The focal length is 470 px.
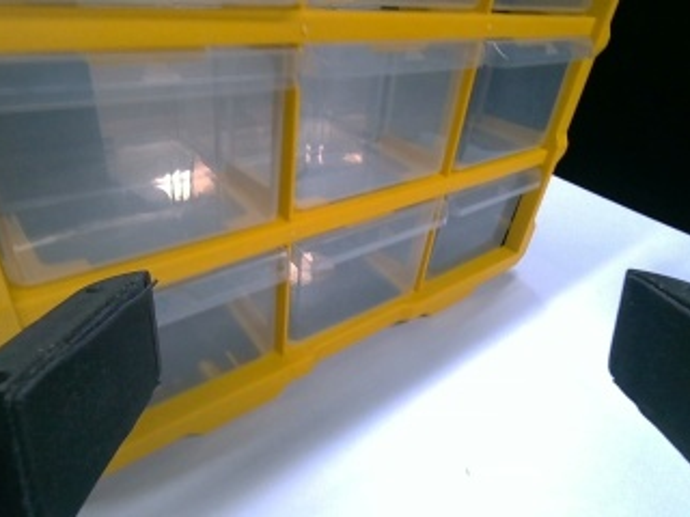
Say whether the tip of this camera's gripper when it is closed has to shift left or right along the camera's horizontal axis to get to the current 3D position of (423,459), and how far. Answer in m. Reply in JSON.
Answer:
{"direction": "right", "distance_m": 0.037}

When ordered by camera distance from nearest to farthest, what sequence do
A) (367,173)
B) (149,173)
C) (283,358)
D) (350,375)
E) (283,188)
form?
(149,173) → (283,188) → (367,173) → (283,358) → (350,375)

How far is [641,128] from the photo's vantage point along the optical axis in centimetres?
99.5

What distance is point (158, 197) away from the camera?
7.24 inches

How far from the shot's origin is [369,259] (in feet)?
0.983

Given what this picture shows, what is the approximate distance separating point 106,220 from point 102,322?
4.65 inches

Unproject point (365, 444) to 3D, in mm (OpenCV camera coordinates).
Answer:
(12, 108, 271)

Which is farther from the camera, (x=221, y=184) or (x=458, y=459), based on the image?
(x=458, y=459)

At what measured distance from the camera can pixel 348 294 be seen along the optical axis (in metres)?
0.304

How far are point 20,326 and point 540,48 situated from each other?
0.307m

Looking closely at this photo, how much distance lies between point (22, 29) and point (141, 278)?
9.4 cm

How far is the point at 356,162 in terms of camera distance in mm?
248

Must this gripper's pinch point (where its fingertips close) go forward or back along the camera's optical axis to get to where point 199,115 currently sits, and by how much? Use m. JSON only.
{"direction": "forward", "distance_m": 0.063}

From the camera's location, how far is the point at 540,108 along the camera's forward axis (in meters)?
0.341

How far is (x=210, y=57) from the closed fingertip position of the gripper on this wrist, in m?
0.107

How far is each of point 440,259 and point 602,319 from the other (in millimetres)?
154

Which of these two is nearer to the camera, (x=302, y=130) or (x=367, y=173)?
(x=302, y=130)

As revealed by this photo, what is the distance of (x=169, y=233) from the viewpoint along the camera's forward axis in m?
0.195

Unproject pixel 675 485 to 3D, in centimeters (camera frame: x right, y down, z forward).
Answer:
(19.2, 13.2, 27.3)

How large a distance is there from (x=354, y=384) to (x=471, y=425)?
3.01 inches

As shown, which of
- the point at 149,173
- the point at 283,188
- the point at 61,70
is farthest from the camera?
the point at 283,188

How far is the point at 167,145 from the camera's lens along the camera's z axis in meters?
0.175

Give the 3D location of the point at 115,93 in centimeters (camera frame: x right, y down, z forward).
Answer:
(-7.3, -5.2, 14.6)

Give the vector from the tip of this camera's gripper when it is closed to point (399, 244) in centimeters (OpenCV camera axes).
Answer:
(2.9, -1.7, 19.9)

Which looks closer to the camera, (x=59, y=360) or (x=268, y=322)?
(x=59, y=360)

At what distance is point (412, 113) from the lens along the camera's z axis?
255 mm

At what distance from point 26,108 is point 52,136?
0.017 metres
